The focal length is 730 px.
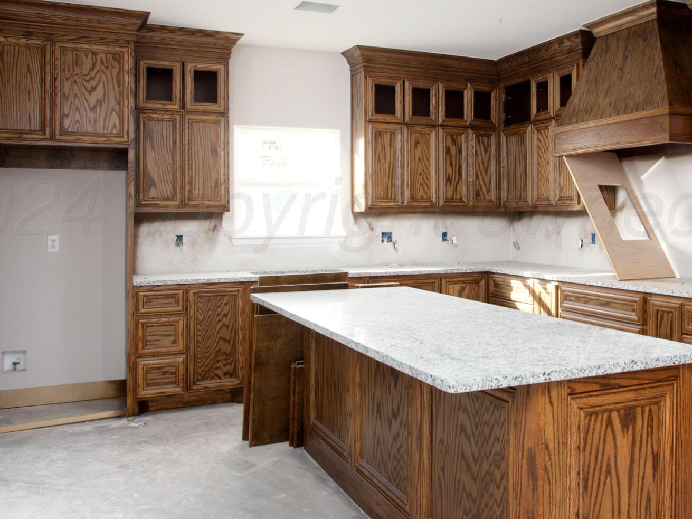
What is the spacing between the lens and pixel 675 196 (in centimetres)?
468

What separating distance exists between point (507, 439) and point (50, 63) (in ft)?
13.3

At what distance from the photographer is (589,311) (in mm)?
4614

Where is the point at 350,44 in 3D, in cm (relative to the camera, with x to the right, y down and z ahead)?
(5, -170, 573)

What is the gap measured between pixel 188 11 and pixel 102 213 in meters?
1.59

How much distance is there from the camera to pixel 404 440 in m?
2.89

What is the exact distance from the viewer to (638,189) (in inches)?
198

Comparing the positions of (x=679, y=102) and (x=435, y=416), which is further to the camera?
(x=679, y=102)

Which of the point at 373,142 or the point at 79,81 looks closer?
the point at 79,81

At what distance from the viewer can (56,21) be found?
4866 mm

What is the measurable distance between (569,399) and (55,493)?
2.70m

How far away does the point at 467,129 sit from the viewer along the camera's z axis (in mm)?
6128

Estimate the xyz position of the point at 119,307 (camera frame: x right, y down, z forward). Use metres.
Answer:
(-1.61, 0.33, 5.58)

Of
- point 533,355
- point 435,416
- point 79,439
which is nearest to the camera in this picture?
point 533,355

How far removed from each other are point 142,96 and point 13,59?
824 mm

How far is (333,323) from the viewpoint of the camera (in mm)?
2930

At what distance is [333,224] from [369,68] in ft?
4.32

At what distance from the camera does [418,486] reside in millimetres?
2703

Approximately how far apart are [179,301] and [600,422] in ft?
11.8

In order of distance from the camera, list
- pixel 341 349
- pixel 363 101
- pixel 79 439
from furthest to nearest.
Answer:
pixel 363 101, pixel 79 439, pixel 341 349

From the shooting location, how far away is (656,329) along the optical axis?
4086 millimetres

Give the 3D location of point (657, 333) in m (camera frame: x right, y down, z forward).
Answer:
(1.80, 0.43, 4.07)

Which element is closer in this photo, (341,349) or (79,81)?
(341,349)
